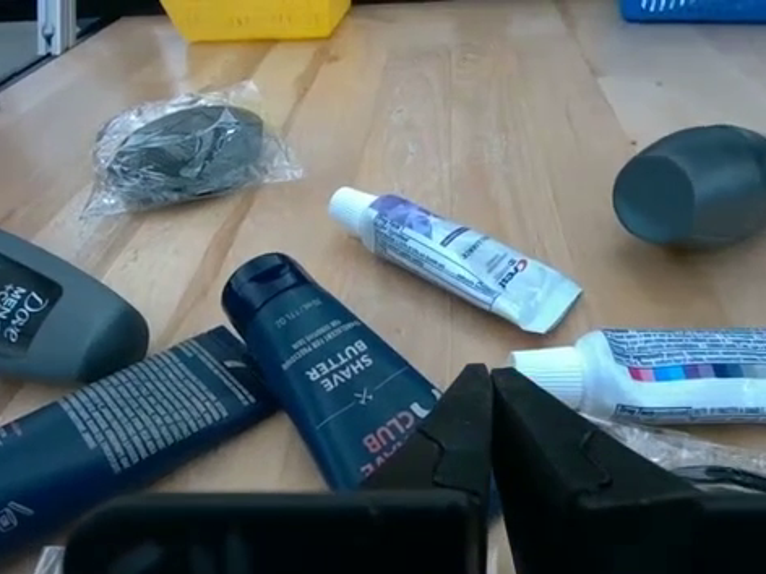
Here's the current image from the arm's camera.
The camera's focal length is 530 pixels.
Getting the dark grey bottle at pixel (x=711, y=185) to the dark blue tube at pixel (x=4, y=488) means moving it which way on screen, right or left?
left
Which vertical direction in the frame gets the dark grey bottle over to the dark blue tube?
down
